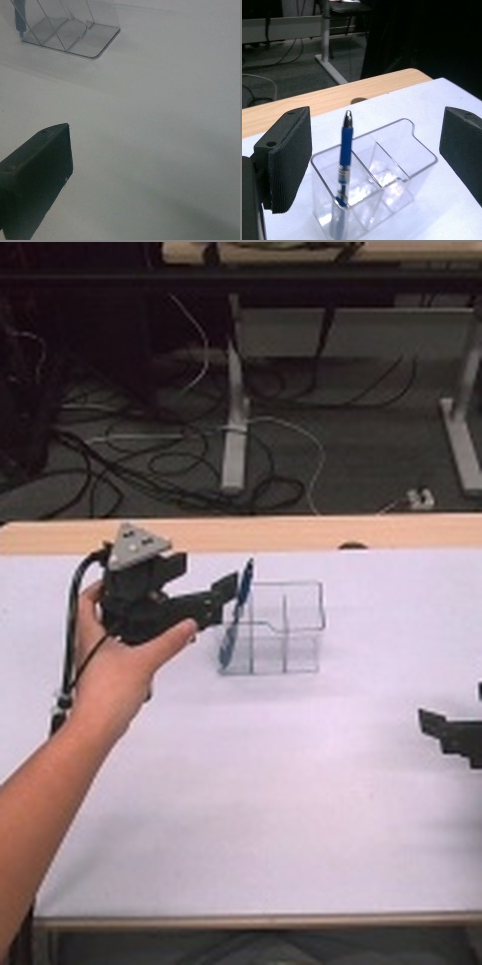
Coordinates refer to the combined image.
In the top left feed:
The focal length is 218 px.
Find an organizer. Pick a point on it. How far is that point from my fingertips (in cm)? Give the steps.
Where the fingertips would meet: pixel (161, 132), depth: about 11.2 cm
Organizer: pixel (68, 25), depth: about 25.4 cm
Ahead = object depth - fingertip depth = 25.4 - 11.2 = 14.2 cm
Right of the fingertips: about -9.8 cm
Down from the fingertips: about -11.7 cm
Total distance = sqrt(ahead^2 + right^2 + down^2) = sqrt(14.2^2 + (-9.8)^2 + (-11.7)^2) = 20.8 cm
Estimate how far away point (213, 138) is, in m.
0.167
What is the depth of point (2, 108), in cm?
21.9
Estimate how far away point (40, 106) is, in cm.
21.3
